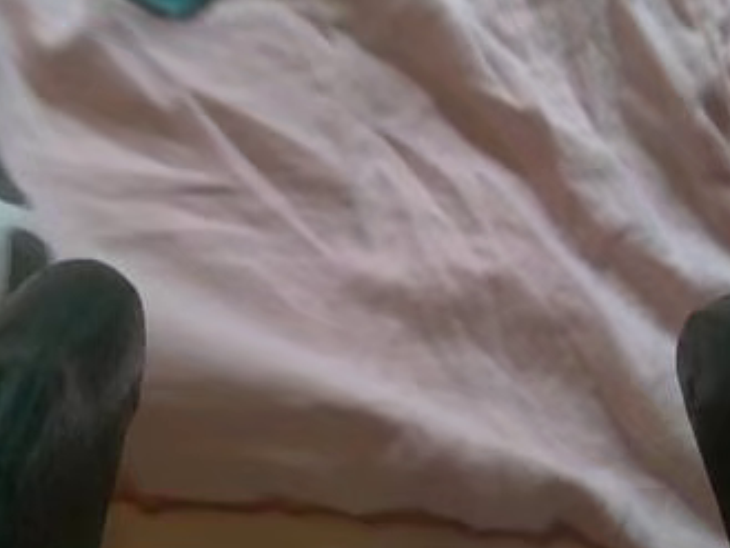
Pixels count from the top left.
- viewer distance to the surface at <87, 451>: 8 centimetres
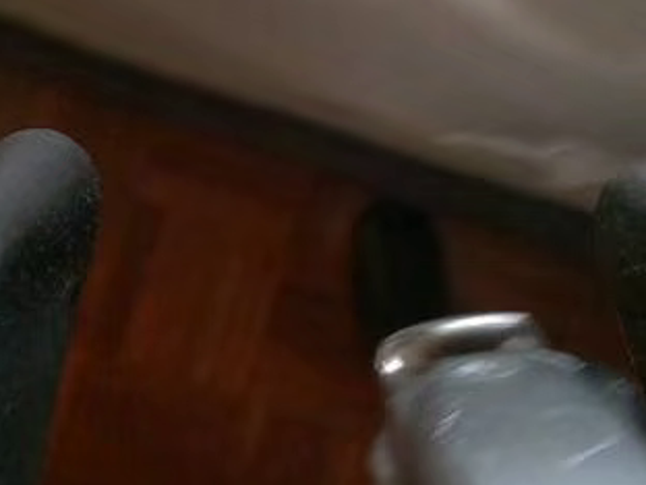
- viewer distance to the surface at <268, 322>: 69 centimetres
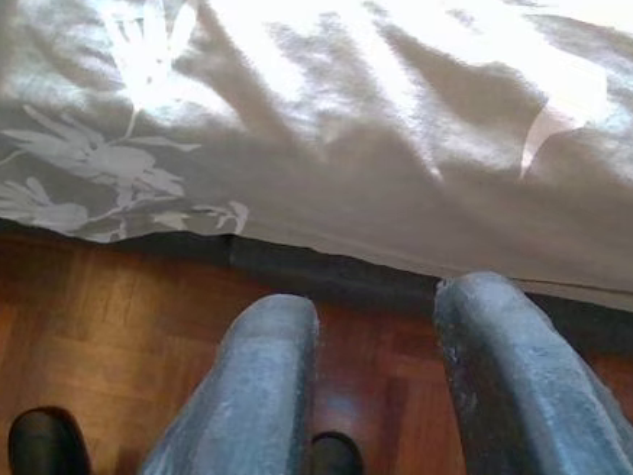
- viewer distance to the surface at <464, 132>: 26 centimetres
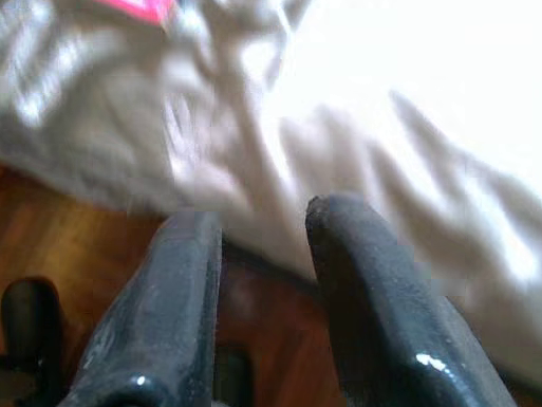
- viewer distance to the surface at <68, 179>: 31 centimetres
